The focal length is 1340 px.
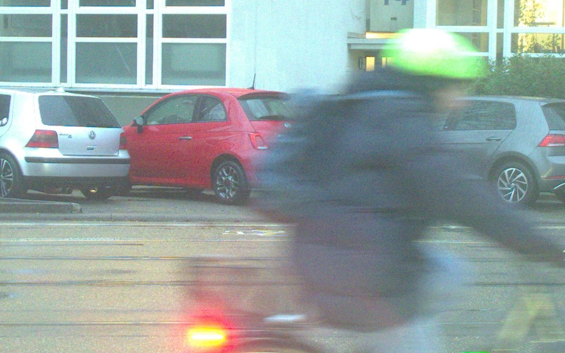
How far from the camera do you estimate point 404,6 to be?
31.7 m

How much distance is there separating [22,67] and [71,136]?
1048cm

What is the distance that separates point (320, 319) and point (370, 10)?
91.3 feet

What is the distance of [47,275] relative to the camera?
10292 mm

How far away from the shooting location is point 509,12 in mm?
30190

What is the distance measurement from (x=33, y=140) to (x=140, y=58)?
384 inches

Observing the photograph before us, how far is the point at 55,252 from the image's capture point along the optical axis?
11598mm

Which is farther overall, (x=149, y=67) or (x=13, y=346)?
(x=149, y=67)

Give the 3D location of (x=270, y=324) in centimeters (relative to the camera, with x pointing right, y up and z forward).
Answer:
(-4, -43, 390)

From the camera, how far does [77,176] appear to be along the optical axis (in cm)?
1637

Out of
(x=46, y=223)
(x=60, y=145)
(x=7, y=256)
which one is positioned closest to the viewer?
(x=7, y=256)

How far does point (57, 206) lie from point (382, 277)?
11.5m

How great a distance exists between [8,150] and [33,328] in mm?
8637

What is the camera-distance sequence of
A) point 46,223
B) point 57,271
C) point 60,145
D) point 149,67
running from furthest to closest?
point 149,67
point 60,145
point 46,223
point 57,271

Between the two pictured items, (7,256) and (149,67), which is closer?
(7,256)

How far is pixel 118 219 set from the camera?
15052 millimetres

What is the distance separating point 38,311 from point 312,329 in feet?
16.3

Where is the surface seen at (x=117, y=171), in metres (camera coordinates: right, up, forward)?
(-2.05, 0.06, 16.66)

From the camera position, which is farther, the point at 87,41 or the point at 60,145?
the point at 87,41

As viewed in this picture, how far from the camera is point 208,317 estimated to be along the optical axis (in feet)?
13.0

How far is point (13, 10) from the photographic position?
2649 centimetres

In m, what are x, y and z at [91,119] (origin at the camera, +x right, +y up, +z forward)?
(-2.39, 0.71, 16.81)

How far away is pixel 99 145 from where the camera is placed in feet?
54.1
